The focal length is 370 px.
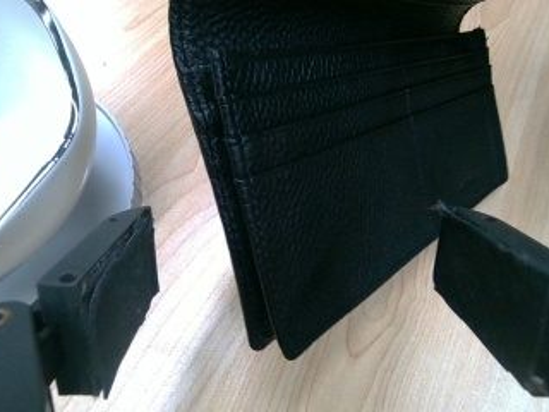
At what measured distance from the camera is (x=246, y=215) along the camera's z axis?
0.091 m

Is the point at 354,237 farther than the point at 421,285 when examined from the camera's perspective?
No

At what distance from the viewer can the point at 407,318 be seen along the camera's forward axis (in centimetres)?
18.3

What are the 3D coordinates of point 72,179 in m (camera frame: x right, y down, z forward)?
(-0.076, -0.010, 0.135)

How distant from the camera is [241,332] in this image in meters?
0.171

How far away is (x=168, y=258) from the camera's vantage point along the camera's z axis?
184 mm

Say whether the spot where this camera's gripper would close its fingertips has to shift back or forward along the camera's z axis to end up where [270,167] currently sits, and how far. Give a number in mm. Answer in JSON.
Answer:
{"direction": "back", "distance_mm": 20}

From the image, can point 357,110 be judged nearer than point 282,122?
No

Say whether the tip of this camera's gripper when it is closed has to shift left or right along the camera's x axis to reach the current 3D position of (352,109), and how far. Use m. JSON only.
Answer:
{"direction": "right", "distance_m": 0.024}

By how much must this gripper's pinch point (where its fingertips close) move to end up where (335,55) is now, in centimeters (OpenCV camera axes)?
(1.7, -6.0, 1.6)

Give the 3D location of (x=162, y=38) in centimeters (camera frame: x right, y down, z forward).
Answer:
(-7.9, -11.7, 25.6)

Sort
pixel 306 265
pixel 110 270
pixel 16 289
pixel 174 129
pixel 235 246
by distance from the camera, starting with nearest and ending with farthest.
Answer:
pixel 110 270 < pixel 235 246 < pixel 306 265 < pixel 16 289 < pixel 174 129

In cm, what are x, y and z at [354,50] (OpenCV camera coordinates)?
(2.7, -5.4, 13.0)

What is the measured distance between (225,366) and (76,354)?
11.0 cm

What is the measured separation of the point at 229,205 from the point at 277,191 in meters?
0.013

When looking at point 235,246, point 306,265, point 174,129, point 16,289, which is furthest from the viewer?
point 174,129

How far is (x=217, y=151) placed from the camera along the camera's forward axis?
0.088 m

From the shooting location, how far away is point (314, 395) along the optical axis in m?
0.163

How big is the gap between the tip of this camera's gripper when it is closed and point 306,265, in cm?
1.5

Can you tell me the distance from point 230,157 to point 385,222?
0.081m

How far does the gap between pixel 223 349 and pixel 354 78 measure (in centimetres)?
12.6

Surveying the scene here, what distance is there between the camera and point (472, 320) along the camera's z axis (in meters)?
0.085

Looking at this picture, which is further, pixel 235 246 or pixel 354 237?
pixel 354 237

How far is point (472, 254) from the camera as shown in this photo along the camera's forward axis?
8.4 cm

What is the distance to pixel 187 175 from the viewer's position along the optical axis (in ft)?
0.679

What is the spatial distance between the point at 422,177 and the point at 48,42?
0.162 meters

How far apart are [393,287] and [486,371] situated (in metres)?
0.054
